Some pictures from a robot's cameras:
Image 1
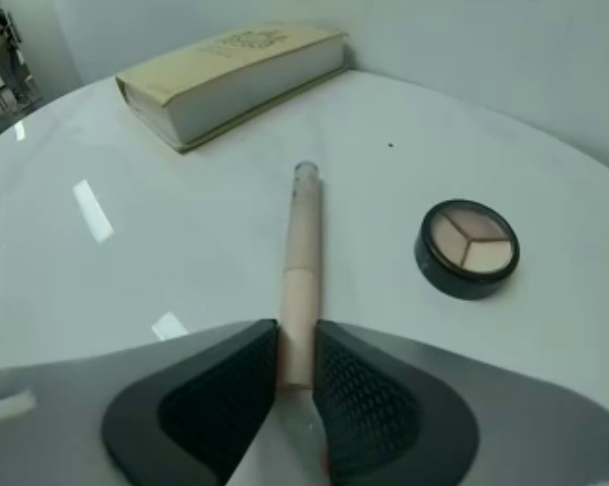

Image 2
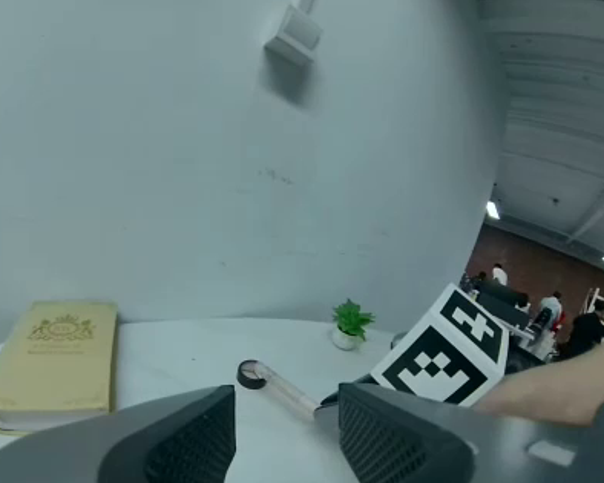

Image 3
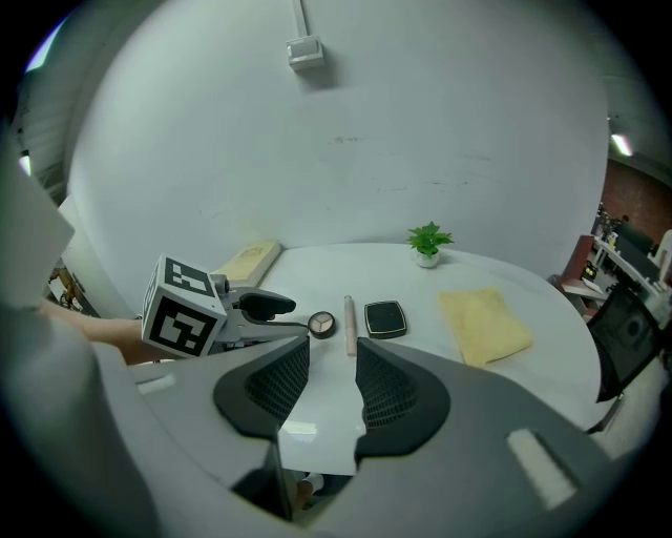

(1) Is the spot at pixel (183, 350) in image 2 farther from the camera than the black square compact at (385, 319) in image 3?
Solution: Yes.
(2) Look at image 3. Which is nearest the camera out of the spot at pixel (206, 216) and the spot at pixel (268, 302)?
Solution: spot at pixel (268, 302)
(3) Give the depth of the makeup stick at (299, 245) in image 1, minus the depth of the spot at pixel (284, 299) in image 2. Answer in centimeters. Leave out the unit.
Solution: -42.0
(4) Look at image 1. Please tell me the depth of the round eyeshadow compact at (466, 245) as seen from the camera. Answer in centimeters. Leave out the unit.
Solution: 12.5
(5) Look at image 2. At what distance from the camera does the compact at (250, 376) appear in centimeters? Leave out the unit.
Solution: 30.1
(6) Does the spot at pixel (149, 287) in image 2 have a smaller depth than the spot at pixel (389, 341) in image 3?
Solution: No.
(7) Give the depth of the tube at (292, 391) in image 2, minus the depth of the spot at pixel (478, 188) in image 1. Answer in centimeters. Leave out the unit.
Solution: 13.0
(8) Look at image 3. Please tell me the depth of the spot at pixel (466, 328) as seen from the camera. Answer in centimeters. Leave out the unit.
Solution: 22.3
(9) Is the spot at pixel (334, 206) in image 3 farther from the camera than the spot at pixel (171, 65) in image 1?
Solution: Yes.
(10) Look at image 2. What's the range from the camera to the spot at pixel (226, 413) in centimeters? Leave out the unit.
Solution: 7.6
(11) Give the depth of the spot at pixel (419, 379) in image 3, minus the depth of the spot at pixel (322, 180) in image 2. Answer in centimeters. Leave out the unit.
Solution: -48.1
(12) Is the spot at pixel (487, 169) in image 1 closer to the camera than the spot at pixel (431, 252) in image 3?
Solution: Yes.
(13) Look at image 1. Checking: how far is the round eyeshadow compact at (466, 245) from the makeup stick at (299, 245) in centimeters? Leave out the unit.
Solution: 8.1
